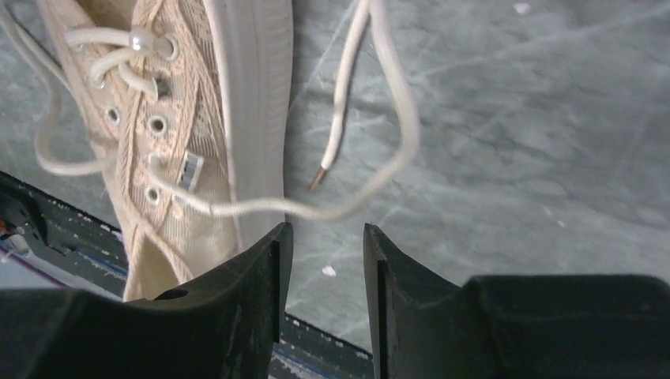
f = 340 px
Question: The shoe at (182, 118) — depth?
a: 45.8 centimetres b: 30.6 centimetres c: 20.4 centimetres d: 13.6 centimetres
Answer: d

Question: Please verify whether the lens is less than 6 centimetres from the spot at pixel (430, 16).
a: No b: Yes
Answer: a

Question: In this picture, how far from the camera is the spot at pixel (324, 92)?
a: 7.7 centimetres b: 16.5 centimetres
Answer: b

